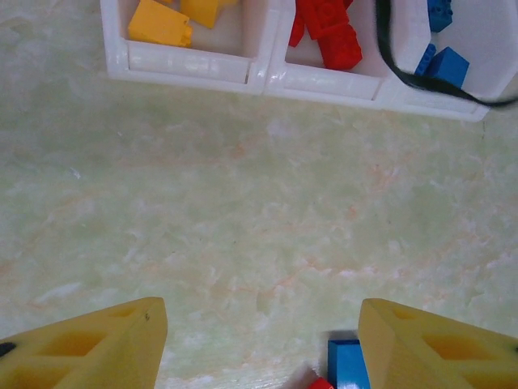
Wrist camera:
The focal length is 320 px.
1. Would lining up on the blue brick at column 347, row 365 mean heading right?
yep
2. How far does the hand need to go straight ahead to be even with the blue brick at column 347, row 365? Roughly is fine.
4 inches
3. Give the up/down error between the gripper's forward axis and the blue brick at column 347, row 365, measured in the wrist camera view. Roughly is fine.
7 inches down
